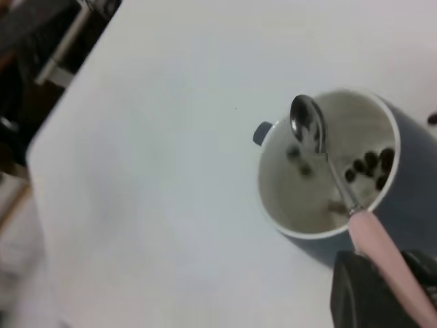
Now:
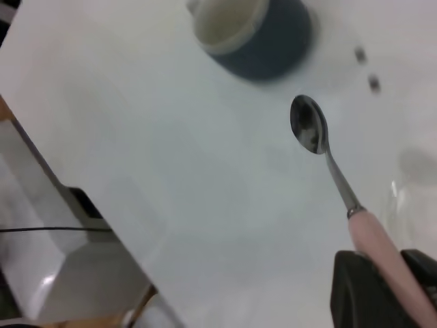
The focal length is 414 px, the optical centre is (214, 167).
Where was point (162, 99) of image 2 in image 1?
[205, 242]
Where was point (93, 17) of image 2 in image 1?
[143, 110]
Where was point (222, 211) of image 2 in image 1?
out of view
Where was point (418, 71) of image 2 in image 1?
out of view
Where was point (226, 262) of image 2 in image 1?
out of view
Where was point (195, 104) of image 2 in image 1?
[251, 266]
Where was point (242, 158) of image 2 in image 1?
out of view
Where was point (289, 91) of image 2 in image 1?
hidden
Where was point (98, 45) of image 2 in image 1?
[142, 145]
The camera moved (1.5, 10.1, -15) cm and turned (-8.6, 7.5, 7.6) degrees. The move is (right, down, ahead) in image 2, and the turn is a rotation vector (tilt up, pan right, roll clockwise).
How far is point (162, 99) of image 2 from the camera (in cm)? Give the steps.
Same point in image 1: (205, 242)
Lens distortion: small
With the camera's turn undone = (205, 242) rotated by (8.6, -7.5, -7.6) degrees = (157, 184)
Parallax in y = 184 - 99 = 85 px
Pixels from centre = 184 - 167 = 17 px
Depth = (focal length × move down - pixels from centre × move ahead) / parallax = (414 × 10.1 - 17 × (-15)) / 85 = (4181.4 - (-255)) / 85 = 4436.4 / 85 = 52.2 cm
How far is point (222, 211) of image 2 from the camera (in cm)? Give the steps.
Same point in image 1: out of view, so can't triangulate
Depth ≈ 43.6 cm
